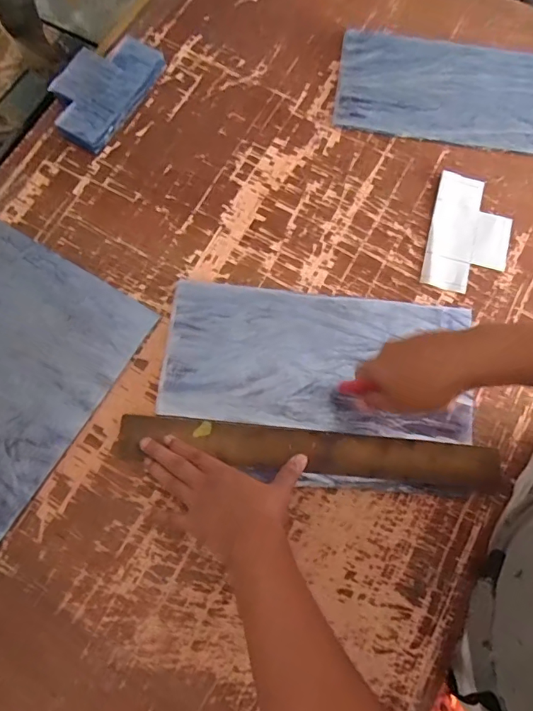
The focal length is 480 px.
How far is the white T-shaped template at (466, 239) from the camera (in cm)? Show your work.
Opposite edges: (478, 180), (457, 293)
Actual size ~ 15.4 cm
Size in the image = sqrt((478 - 457)**2 + (293 - 180)**2) = 115 px
Depth = focal length * actual size / size in the image = 480 * 15.4 / 115 = 64.3 cm
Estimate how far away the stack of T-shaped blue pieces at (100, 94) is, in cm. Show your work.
Opposite edges: (141, 41), (62, 134)
Actual size ~ 17.1 cm
Size in the image = sqrt((141 - 62)**2 + (134 - 41)**2) = 122 px
Depth = focal length * actual size / size in the image = 480 * 17.1 / 122 = 67.3 cm
